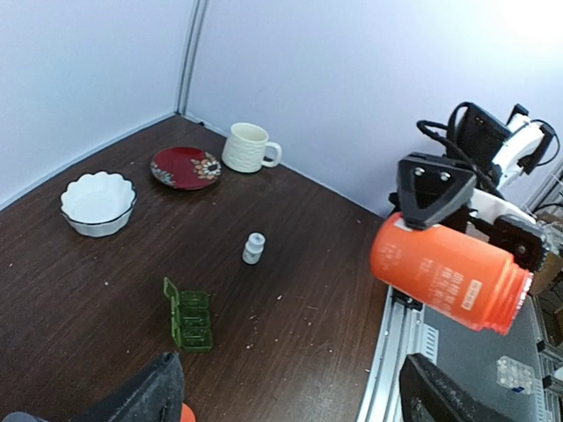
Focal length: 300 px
<question>After going 30 inches forward, am I still short of the small white bottle at (255, 245)? (yes/no)</question>
<answer>no</answer>
<question>What's the lateral misalignment of the small white bottle at (255, 245) relative to the jaws?</question>
<answer>2.3 inches left</answer>
<question>How much does the wrist need to advance for the fingertips to be even with the orange bottle at (468, 279)?</question>
<answer>2.2 inches</answer>
<question>If the gripper were to line up with the orange bottle at (468, 279), would it shift left or right?</question>
<answer>right</answer>
